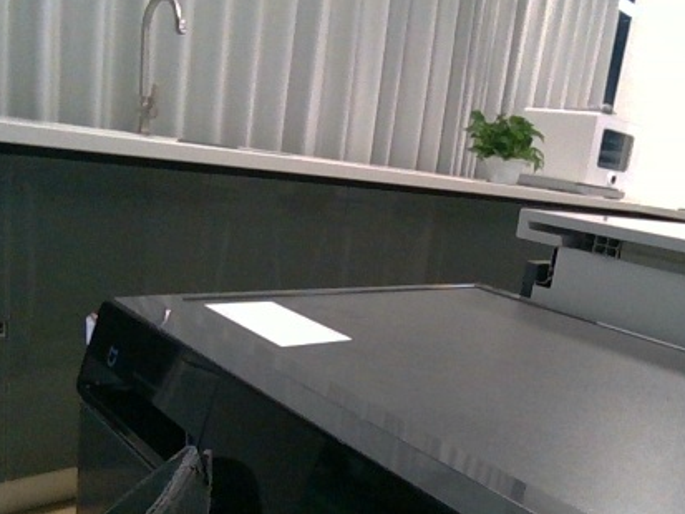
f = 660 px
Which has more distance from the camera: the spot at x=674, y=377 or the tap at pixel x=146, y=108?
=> the tap at pixel x=146, y=108
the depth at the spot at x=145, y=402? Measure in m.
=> ~0.525 meters
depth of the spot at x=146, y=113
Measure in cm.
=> ~194.1 centimeters
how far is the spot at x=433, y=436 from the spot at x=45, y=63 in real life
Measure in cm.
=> ~172.0 centimeters
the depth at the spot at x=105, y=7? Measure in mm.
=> ~1855 millimeters
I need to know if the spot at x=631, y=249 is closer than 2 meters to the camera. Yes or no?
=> yes
